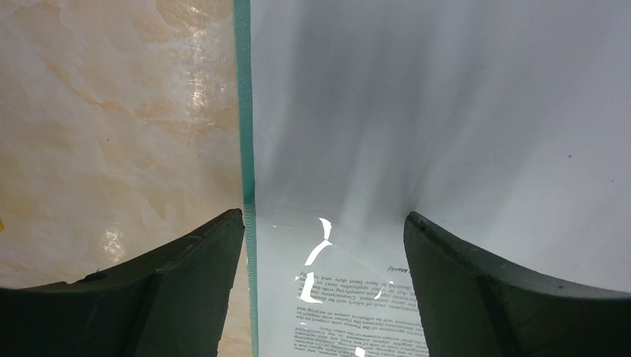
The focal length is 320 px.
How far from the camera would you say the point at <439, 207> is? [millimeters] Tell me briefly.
141 mm, roughly.

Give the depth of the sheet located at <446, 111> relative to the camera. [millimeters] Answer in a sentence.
The camera is 119 mm from the sheet located at <446, 111>.

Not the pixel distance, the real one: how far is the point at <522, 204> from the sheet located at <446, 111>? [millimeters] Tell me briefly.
Roughly 56 mm in a straight line.

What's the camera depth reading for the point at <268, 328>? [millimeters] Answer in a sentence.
It's 207 mm away.

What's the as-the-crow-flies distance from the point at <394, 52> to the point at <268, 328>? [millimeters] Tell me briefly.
Estimated: 180 mm.

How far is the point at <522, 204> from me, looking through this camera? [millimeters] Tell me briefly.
Roughly 136 mm from the viewpoint.

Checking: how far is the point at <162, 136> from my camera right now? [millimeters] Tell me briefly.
About 138 mm from the camera.

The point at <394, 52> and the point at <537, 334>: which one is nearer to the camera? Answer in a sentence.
The point at <537, 334> is nearer.

